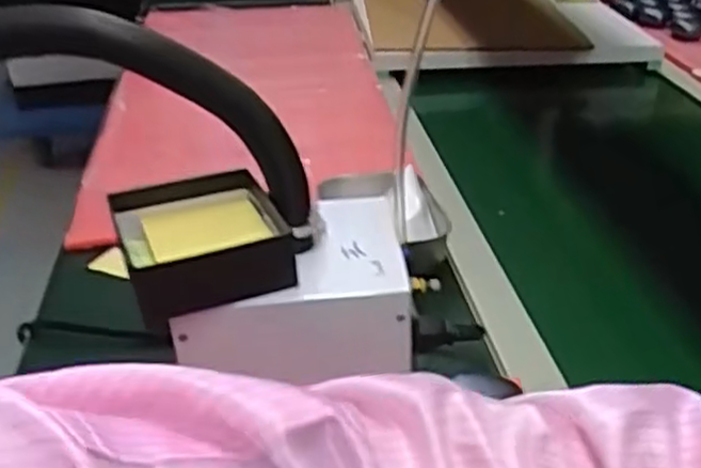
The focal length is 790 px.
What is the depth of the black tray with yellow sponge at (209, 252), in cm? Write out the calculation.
Edges: (124, 258), (311, 211)
Real size ≈ 12.8 cm
Size in pixels = √((311 - 124)² + (258 - 211)²) = 193 px
Distance = focal length · real size / size in pixels = 790 · 12.8 / 193 = 52.4 cm
